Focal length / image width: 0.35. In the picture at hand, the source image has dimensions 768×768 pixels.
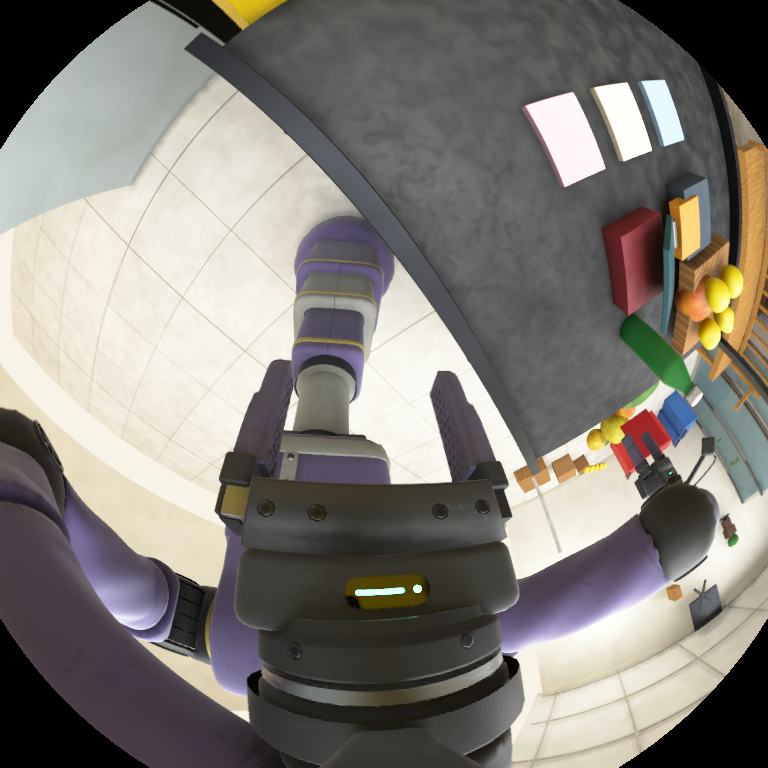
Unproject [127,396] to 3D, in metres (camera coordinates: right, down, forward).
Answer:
(-2.198, 0.107, 1.583)

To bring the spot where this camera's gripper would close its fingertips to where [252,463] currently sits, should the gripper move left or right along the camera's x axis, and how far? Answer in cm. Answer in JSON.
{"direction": "left", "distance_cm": 3.1}

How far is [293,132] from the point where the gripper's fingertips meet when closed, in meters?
0.283

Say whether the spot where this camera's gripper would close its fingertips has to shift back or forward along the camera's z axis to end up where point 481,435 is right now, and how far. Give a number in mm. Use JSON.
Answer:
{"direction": "back", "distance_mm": 30}

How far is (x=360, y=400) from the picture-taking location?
70.44 inches

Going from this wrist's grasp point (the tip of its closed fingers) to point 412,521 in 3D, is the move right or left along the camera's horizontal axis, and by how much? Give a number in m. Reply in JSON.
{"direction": "right", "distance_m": 0.017}

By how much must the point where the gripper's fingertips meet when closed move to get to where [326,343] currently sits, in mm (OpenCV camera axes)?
(-98, -73, 365)

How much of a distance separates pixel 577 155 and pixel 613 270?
0.709ft

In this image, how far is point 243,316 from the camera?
1301 mm

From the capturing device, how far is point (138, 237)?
2.849 feet

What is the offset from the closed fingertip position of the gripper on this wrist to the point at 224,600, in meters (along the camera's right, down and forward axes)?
(-0.133, 0.196, 0.026)

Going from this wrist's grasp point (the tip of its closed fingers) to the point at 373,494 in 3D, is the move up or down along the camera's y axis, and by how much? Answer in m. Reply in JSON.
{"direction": "down", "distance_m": 0.032}

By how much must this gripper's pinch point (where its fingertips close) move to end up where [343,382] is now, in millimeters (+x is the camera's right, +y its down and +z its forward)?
(-63, 0, 350)

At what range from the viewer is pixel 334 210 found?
1.003 metres

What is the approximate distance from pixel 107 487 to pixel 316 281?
4.456 meters

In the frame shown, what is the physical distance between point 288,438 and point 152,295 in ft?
5.139

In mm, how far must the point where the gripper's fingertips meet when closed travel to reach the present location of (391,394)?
1646

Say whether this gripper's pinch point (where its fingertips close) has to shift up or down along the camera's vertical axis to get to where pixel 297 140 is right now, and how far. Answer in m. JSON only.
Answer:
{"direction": "up", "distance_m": 0.256}

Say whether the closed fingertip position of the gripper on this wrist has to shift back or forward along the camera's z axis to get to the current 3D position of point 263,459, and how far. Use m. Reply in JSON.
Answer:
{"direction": "back", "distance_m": 0.051}

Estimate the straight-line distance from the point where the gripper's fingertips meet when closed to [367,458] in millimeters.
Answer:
213
